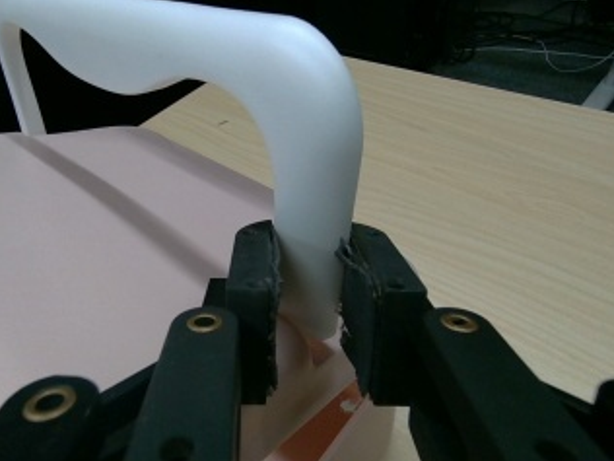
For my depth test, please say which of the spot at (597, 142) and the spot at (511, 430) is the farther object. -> the spot at (597, 142)
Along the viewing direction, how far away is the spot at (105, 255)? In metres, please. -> approx. 0.126 meters
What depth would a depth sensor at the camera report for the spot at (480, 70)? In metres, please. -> approx. 1.739 meters
